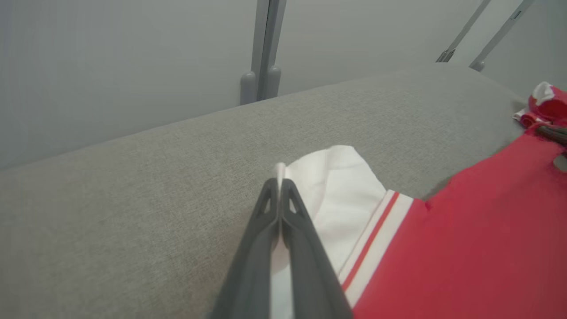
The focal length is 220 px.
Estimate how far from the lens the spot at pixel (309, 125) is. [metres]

about 0.241 m

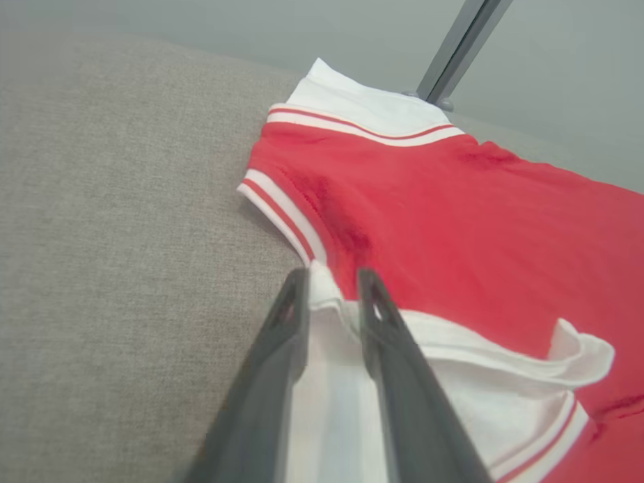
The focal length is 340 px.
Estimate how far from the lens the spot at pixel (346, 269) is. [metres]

about 0.163 m

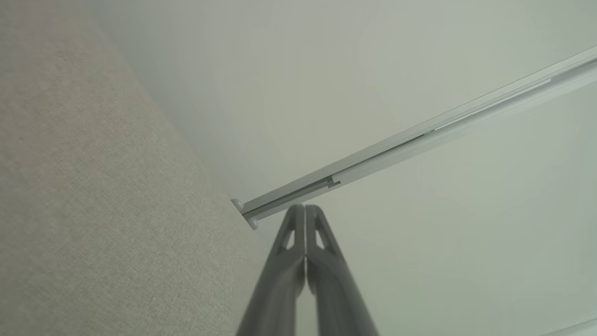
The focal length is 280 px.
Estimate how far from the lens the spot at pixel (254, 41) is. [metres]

about 0.584 m

